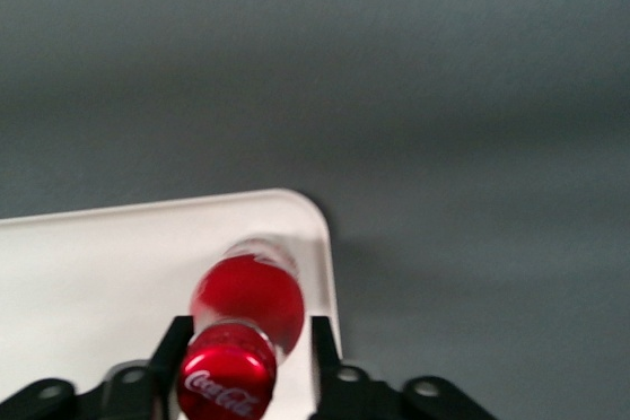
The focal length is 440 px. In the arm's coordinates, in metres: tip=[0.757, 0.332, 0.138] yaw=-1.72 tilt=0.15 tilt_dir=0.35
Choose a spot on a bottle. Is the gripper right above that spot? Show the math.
Bottle: pixel (247, 296)
Going straight down, the gripper lands at: (246, 339)
Error right in the image ≈ -0.001 m
Error up in the image ≈ 0.013 m
Image right, in the arm's axes = (cos(yaw), sin(yaw)) = (cos(-1.72), sin(-1.72)) = (-0.149, -0.989)
Image up, in the arm's axes = (-sin(yaw), cos(yaw)) = (0.989, -0.149)
Move = error right · image right + error up · image up = -0.001 · (-0.149, -0.989) + 0.013 · (0.989, -0.149) = (0.013, -0.001) m
Goal = tip + move = (0.757, 0.332) + (0.013, -0.001) = (0.770, 0.331) m
Length of the move = √(0.013² + (-0.001)²) = 0.013 m
Lined up (within 0.02 m)? 0.013 < 0.02, so yes
